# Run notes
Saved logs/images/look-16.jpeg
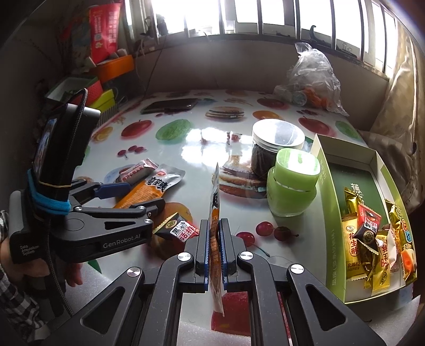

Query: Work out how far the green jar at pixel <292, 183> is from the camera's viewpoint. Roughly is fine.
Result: From where the picture was taken, the green jar at pixel <292, 183> is about 0.14 m away.
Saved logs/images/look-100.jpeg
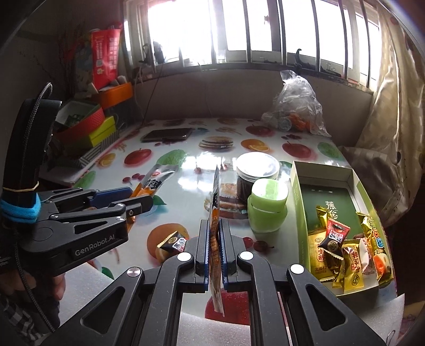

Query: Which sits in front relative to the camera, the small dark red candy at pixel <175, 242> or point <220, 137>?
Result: Between the small dark red candy at pixel <175, 242> and point <220, 137>, the lens is nearest to the small dark red candy at pixel <175, 242>.
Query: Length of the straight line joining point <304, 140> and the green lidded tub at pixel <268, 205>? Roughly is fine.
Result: The actual distance between point <304, 140> and the green lidded tub at pixel <268, 205> is close to 0.36 m.
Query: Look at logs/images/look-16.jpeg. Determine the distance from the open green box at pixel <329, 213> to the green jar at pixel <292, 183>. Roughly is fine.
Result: The Euclidean distance from the open green box at pixel <329, 213> to the green jar at pixel <292, 183> measures 0.07 m.
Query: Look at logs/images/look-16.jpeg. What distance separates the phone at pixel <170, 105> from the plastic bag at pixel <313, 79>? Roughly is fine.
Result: A straight line from the phone at pixel <170, 105> to the plastic bag at pixel <313, 79> would be 0.43 m long.
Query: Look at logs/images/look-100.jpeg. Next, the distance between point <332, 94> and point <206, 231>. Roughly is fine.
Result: The distance from point <332, 94> to point <206, 231> is 0.72 m.
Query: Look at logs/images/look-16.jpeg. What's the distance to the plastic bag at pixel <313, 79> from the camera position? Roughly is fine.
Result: The plastic bag at pixel <313, 79> is at a depth of 0.33 m.
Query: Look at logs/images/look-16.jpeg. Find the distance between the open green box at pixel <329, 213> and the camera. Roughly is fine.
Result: Judging by eye, the open green box at pixel <329, 213> is 0.15 m from the camera.
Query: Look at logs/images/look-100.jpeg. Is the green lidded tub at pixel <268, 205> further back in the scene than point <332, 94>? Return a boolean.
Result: false
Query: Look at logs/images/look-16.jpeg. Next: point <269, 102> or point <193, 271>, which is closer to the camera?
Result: Of point <193, 271> and point <269, 102>, the one nearer the lens is point <193, 271>.
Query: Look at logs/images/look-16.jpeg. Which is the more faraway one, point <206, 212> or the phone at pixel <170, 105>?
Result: Of the two, point <206, 212> and the phone at pixel <170, 105>, the farther is the phone at pixel <170, 105>.
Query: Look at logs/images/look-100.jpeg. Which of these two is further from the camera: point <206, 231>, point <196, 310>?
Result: For point <206, 231> versus point <196, 310>, the deeper object is point <196, 310>.
